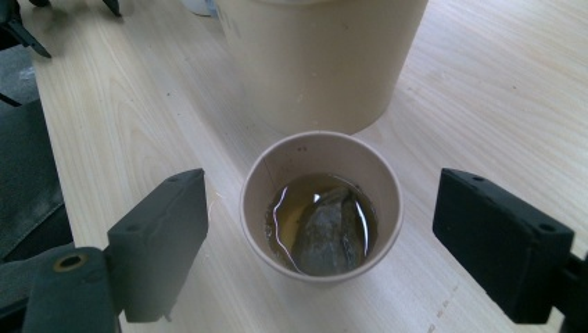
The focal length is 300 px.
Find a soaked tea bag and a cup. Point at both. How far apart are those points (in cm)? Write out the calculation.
Soaked tea bag: pixel (327, 249), depth ≈ 15.3 cm
Cup: pixel (316, 151), depth ≈ 16.3 cm
Difference across the image ≈ 5.0 cm
Depth difference = 16.3 − 15.3 = 1.0 cm
Distance = √(difference across the image² + depth difference²) = √(5.0² + 1.0²) = 5.1 cm
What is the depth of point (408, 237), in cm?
20.4
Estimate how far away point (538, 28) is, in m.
0.297
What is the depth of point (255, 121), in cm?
26.9
